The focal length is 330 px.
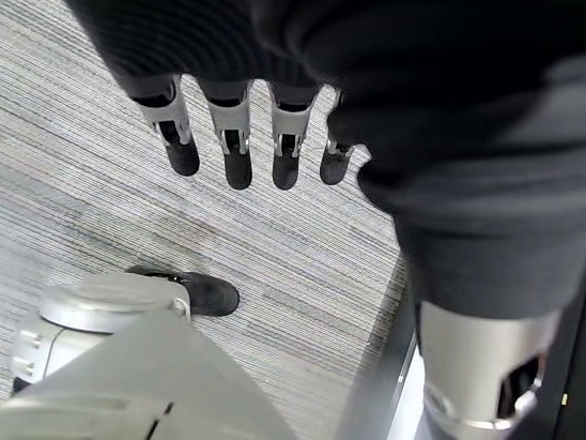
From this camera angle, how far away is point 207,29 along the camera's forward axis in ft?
0.231

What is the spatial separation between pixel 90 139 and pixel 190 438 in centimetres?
51.8

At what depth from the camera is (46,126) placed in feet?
1.548

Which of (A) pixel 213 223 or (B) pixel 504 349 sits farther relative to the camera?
(A) pixel 213 223

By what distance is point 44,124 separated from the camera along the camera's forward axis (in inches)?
18.55

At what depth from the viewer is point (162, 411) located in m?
0.087

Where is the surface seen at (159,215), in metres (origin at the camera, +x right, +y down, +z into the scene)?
(-0.202, -0.006, 0.504)

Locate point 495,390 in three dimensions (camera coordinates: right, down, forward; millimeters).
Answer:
(40, 34, 66)

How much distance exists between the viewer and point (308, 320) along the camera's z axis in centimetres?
55.6

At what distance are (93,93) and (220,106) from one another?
45.9 cm

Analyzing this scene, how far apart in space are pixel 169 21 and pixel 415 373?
51.2cm

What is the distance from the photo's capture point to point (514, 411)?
0.224 feet

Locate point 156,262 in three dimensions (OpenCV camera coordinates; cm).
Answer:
(-20.5, 6.5, 49.7)

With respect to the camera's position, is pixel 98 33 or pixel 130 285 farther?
pixel 130 285

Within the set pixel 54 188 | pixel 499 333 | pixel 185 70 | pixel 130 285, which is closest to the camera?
pixel 499 333

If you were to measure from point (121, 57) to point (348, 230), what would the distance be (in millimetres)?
529

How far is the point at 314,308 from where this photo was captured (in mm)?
561

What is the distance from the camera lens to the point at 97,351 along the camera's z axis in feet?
0.444

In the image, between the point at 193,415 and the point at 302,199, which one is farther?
the point at 302,199

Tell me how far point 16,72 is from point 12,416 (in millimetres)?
565

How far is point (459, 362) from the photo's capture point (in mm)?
66

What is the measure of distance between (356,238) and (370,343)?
18.6cm

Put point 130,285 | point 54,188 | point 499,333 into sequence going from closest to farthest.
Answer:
1. point 499,333
2. point 130,285
3. point 54,188
